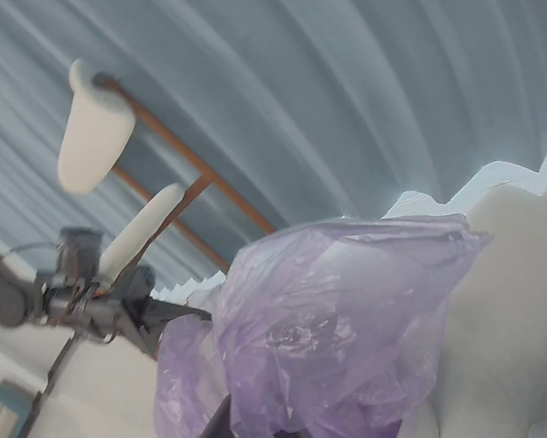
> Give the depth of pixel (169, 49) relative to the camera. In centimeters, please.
Its depth is about 52.8cm.
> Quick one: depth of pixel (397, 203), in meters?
It's 0.677m away.
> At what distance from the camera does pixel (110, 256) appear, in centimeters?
40.3cm from the camera.
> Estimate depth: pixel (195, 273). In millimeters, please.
Roughly 1107mm from the viewpoint.
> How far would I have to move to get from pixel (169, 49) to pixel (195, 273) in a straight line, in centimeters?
It's about 85.9cm.
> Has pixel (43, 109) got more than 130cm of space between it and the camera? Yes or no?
no
